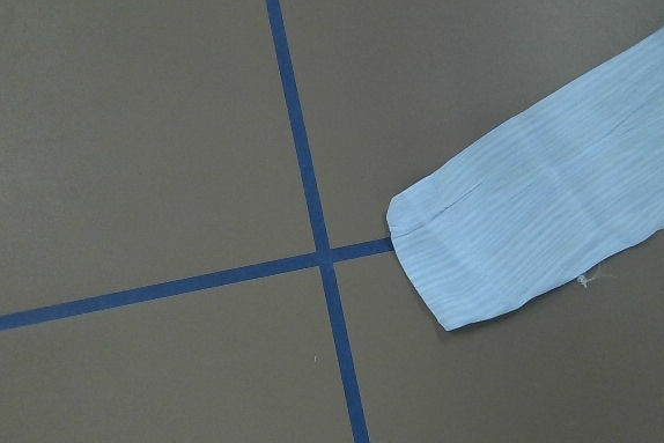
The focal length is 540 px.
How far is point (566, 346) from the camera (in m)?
0.379
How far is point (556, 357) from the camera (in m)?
0.378
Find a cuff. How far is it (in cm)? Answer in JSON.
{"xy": [543, 228], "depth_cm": 38.9}
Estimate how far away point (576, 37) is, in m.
0.413
